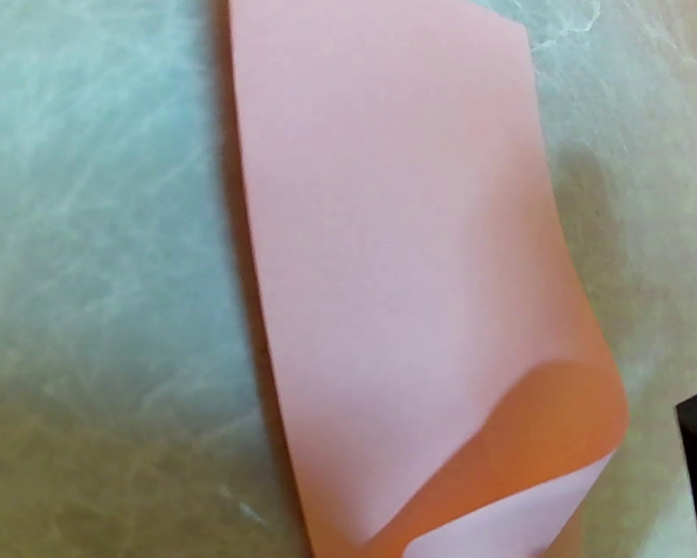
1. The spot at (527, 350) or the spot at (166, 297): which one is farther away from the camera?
Between the spot at (527, 350) and the spot at (166, 297), the more distant from the lens is the spot at (527, 350).
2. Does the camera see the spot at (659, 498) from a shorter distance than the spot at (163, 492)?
no
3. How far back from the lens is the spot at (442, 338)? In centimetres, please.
The spot at (442, 338) is at a depth of 11.0 centimeters.
